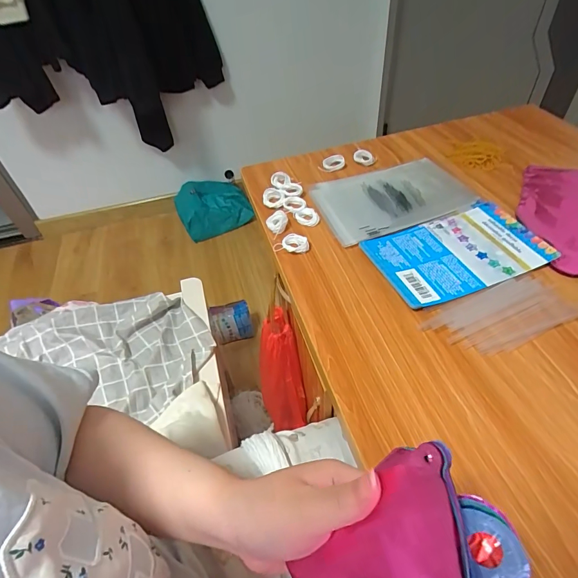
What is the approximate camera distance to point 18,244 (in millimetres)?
1834

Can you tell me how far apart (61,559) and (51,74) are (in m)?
1.507

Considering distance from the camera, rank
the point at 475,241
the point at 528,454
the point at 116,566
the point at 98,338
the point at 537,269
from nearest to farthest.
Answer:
the point at 116,566 → the point at 528,454 → the point at 537,269 → the point at 475,241 → the point at 98,338

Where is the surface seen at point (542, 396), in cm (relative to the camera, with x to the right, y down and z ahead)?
(21.7, 9.2, 32.0)

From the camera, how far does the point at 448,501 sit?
0.600 feet

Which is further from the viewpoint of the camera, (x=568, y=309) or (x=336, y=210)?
(x=336, y=210)

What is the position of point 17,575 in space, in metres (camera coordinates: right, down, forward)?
(-0.133, 0.140, 0.182)

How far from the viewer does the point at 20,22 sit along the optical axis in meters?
1.052

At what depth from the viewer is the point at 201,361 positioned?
29.51 inches

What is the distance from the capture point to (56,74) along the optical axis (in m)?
1.237

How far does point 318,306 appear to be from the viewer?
403 mm

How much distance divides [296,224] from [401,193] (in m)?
0.157

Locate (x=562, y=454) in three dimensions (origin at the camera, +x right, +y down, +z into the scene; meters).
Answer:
(0.211, 0.127, 0.287)

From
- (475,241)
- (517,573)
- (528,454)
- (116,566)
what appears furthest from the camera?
(475,241)

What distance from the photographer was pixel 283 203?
53.4 centimetres

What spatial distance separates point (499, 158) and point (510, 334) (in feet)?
1.164

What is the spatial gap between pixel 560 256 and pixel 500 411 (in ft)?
0.717

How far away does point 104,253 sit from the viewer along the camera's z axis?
171.1cm

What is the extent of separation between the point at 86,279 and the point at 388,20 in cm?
180.0

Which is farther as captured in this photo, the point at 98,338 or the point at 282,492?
the point at 98,338

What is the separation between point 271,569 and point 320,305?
0.234 m

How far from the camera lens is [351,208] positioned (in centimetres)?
50.8

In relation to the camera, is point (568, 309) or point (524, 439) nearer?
point (524, 439)
